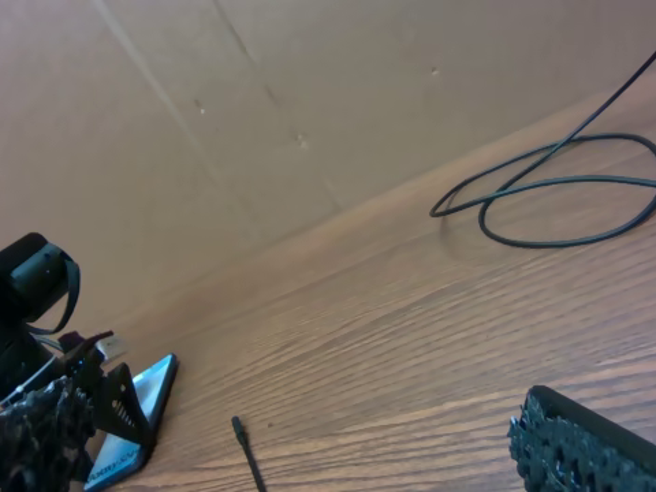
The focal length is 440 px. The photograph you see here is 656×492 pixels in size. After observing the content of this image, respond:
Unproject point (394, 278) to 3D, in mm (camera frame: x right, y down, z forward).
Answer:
(66, 32, 447)

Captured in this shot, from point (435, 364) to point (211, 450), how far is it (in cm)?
21.1

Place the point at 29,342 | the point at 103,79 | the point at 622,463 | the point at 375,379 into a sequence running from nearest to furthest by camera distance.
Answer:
the point at 622,463 → the point at 375,379 → the point at 29,342 → the point at 103,79

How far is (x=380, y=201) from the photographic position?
0.606 meters

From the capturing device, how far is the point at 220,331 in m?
0.551

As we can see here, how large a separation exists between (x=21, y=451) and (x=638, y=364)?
0.960 feet

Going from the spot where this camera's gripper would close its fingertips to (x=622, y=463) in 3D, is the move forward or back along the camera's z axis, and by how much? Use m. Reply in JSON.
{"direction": "back", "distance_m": 0.027}

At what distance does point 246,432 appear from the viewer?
37.9 cm

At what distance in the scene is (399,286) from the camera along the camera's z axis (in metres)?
0.431

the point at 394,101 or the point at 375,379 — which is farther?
the point at 394,101

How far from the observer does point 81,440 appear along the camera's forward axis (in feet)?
0.299

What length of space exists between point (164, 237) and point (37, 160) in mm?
232

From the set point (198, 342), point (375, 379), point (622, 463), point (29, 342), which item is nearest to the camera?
point (622, 463)

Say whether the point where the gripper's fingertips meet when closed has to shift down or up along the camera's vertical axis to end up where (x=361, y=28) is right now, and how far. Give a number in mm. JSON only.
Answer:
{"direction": "up", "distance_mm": 296}

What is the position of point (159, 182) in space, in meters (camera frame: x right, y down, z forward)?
(-0.261, -0.098, 0.671)

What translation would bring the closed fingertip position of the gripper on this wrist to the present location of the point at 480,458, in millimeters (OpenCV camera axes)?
(92, 88, 163)

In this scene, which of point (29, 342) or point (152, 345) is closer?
point (29, 342)

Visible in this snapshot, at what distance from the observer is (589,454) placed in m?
0.075

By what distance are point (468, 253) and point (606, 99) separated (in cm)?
27.0

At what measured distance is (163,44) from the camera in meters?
0.569

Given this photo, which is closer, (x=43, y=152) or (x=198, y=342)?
(x=198, y=342)

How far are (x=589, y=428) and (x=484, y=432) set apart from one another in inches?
8.54

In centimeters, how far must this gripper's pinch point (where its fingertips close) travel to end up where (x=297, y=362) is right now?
33.5

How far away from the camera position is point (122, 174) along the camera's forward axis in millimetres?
671

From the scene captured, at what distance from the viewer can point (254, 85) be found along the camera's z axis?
580 millimetres

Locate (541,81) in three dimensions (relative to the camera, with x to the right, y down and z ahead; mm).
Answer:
(254, -196, 536)

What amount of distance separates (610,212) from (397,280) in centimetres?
18.6
